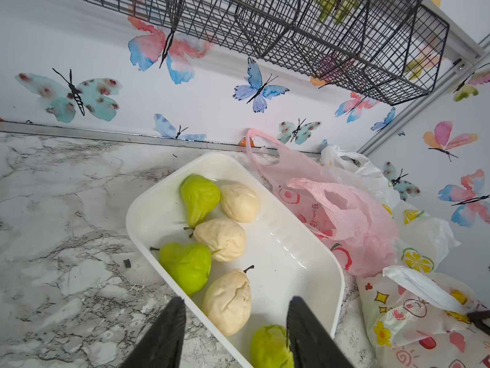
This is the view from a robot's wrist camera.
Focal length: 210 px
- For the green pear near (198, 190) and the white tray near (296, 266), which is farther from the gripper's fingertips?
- the white tray
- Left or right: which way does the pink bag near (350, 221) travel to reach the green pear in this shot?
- left
